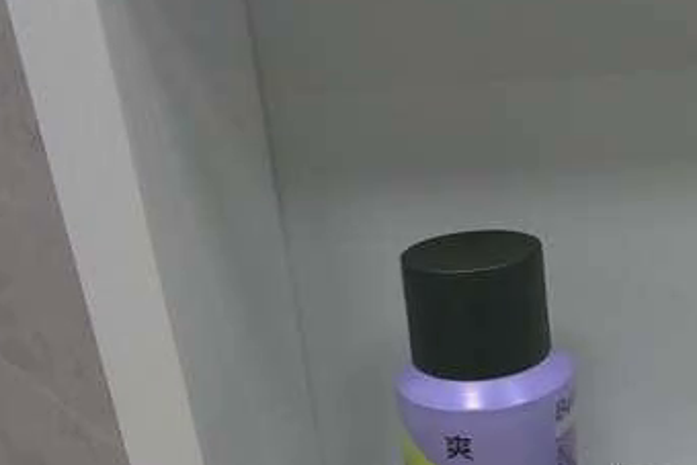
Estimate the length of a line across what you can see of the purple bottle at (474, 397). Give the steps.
True size ≈ 4.1 cm
Opposite edges: (399, 401), (573, 394)
Size in pixels = sqrt((573 - 399)^2 + (401 - 394)^2) = 174 px
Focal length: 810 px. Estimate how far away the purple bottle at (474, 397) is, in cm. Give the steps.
Distance from the camera = focal length * true size / size in pixels = 810 * 4.1 / 174 = 19.1 cm
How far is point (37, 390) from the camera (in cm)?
28.9
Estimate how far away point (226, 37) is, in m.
0.208
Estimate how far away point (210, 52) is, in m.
0.195
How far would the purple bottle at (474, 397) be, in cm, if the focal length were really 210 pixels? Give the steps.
Distance from the camera = focal length * true size / size in pixels = 210 * 4.1 / 174 = 4.9 cm
